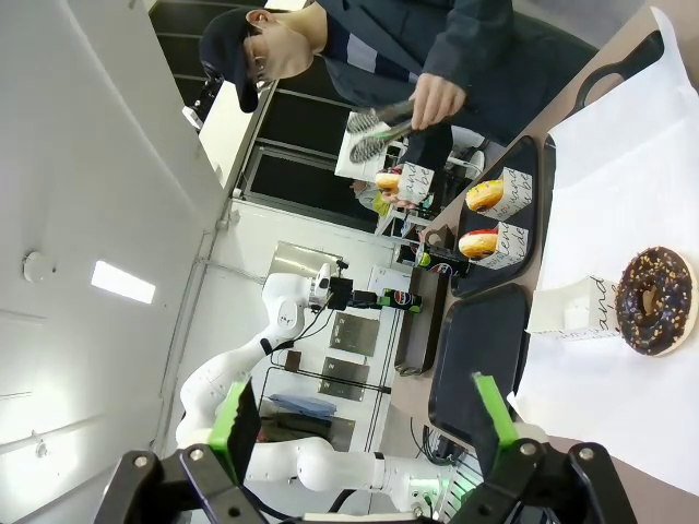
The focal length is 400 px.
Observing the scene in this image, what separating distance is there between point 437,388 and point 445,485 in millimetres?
335

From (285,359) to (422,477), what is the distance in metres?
2.883

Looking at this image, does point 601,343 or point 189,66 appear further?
point 189,66

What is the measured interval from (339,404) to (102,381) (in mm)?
2266

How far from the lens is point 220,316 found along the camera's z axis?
12.274 feet

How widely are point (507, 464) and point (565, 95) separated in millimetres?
634

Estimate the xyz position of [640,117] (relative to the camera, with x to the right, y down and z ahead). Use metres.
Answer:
(0.334, -0.176, 0.344)

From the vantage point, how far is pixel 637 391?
0.283m

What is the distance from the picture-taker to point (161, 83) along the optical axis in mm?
1977

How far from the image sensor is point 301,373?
374.7cm

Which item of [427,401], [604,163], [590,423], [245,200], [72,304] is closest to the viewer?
[590,423]

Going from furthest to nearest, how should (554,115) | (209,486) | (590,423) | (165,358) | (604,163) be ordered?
(165,358) > (554,115) > (604,163) > (590,423) > (209,486)

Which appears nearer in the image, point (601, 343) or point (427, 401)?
point (601, 343)

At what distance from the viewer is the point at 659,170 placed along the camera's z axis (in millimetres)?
313

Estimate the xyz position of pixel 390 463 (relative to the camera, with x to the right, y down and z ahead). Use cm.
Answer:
(11.1, 53.6, 100.2)

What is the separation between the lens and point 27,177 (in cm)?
121.6

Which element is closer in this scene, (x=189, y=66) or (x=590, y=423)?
(x=590, y=423)

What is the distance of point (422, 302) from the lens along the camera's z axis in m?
1.024

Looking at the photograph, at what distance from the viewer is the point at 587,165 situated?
442 millimetres

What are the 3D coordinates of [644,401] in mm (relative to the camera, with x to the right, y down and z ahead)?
(263, 118, 270)

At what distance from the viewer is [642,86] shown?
33.6 centimetres

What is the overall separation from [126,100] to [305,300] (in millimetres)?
1590

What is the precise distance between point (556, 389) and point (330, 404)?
356.2 cm
